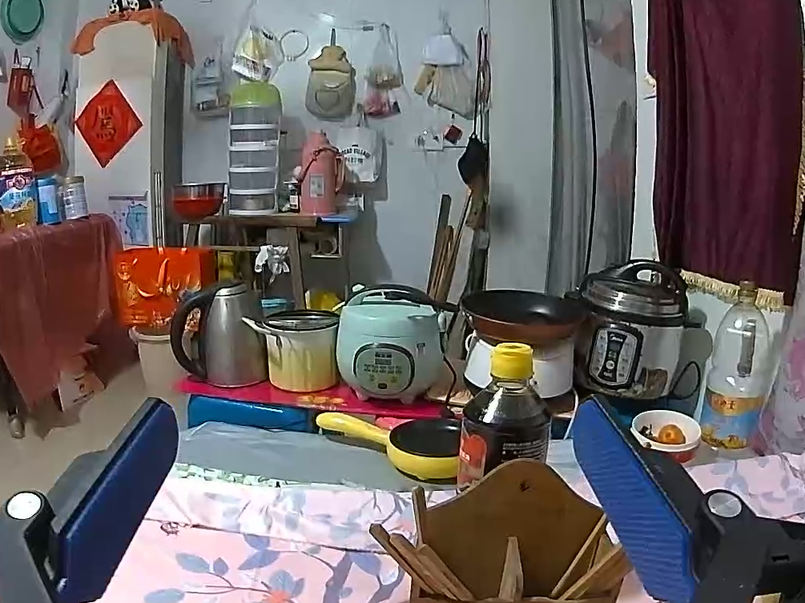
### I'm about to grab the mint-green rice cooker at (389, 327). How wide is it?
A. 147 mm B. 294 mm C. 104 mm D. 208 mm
D

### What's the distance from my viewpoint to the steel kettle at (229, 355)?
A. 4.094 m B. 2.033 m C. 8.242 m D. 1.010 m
D

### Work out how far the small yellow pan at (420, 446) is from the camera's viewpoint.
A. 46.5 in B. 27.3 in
B

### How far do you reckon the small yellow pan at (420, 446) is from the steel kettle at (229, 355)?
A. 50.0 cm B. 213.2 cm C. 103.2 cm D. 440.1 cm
A

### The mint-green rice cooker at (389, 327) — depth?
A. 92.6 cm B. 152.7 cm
A

